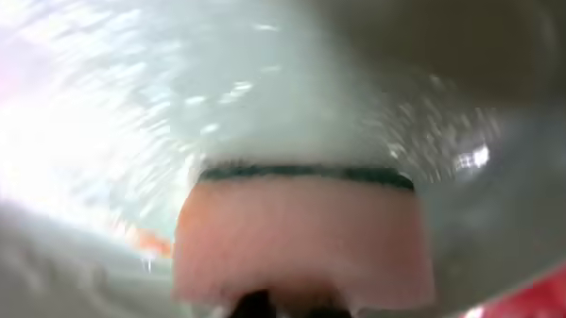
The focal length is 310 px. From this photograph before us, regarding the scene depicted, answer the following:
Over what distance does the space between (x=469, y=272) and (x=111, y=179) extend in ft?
0.344

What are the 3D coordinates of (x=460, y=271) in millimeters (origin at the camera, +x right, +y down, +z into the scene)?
(55, 35, 93)

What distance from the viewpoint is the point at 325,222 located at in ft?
0.258

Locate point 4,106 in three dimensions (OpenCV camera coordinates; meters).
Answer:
(-0.056, -0.011, 0.063)

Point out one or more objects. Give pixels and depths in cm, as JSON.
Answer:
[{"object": "pink sponge", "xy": [300, 242], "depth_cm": 7.8}, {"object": "wet plate", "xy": [179, 100], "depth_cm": 6.7}]

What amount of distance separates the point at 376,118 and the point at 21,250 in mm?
99

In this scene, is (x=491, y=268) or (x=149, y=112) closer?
(x=149, y=112)

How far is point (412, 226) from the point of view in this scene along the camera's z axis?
0.274 ft

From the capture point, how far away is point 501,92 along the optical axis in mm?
71

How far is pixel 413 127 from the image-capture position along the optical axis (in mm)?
77

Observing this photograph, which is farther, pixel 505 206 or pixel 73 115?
pixel 505 206

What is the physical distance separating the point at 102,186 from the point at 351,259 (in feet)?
0.214

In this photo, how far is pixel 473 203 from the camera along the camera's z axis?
0.287 ft

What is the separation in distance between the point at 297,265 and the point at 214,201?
0.027m

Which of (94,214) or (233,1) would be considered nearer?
(233,1)

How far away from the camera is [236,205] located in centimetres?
8.0

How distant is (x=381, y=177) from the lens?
0.278ft

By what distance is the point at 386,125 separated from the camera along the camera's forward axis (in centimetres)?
7.6
